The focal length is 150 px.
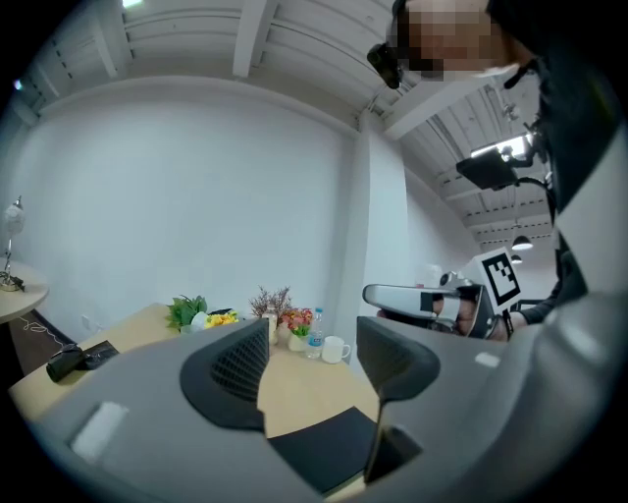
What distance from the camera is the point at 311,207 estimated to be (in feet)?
3.75

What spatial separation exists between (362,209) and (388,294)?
3.678ft

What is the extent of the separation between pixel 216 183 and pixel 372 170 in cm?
121.8

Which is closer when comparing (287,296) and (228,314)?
(228,314)

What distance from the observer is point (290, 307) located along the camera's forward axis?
695 mm

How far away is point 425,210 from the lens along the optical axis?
6.378 feet

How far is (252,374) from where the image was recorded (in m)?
0.07

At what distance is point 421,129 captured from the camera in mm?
1356

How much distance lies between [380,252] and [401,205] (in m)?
0.59

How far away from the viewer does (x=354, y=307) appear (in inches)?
40.02

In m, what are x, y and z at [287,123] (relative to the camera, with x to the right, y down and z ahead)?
(-0.240, -1.146, 1.077)

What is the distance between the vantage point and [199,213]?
0.80 meters

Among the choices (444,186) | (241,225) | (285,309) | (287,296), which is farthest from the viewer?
(444,186)

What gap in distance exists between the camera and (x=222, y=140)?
0.84 meters

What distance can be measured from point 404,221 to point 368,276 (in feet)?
2.31

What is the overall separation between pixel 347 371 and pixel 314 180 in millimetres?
1275

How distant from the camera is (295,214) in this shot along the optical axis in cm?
108.6

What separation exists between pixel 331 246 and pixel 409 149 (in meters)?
2.05

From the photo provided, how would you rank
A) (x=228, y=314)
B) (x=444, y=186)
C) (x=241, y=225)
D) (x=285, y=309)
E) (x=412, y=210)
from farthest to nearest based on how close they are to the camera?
1. (x=444, y=186)
2. (x=412, y=210)
3. (x=241, y=225)
4. (x=285, y=309)
5. (x=228, y=314)

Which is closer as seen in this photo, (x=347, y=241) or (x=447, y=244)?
(x=347, y=241)

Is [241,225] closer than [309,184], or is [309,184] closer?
[241,225]

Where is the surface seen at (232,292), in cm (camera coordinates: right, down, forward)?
(-53.7, 26.9, 87.3)

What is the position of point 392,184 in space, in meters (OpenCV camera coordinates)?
(0.743, -0.634, 1.243)
